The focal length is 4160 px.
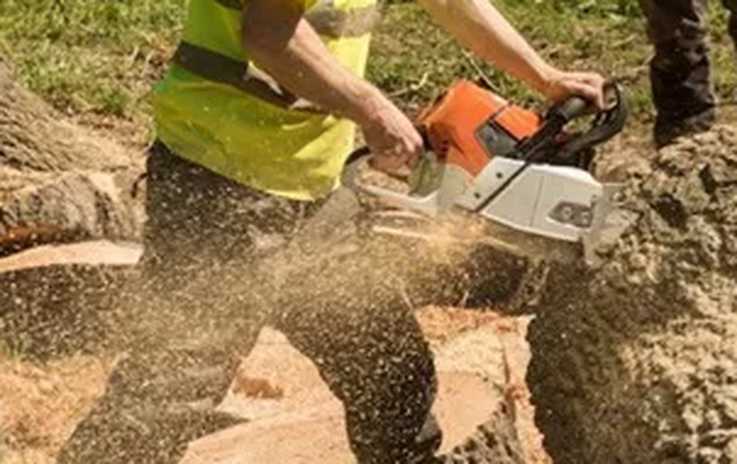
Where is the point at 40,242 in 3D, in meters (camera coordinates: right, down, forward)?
(-0.95, 0.03, 12.06)

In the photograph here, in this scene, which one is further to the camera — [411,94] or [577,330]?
[411,94]

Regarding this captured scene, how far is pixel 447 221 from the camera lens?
321 inches

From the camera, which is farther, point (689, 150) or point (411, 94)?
point (411, 94)

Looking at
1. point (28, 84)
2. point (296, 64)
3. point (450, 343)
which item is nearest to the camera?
point (296, 64)

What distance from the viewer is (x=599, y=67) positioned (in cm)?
1628

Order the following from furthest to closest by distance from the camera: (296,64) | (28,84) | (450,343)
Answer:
(28,84) > (450,343) > (296,64)

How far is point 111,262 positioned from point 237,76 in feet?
11.8

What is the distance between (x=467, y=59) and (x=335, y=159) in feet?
26.4

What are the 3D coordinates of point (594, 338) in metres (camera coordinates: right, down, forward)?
(0.45, 0.21, 8.33)

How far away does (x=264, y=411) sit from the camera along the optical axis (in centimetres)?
1114

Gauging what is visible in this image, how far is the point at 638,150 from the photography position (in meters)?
14.2

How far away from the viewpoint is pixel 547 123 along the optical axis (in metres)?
8.16

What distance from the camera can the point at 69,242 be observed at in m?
12.1

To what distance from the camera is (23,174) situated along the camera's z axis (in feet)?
45.0

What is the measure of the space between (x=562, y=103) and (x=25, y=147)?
5780mm

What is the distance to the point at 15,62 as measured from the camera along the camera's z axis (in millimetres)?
16317

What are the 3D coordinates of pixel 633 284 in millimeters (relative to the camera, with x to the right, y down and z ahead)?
(525, 104, 8239)

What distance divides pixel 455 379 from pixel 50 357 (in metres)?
1.53

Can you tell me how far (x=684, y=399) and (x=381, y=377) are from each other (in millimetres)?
1136

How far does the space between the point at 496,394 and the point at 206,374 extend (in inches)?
81.3

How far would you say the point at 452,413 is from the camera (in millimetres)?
10222
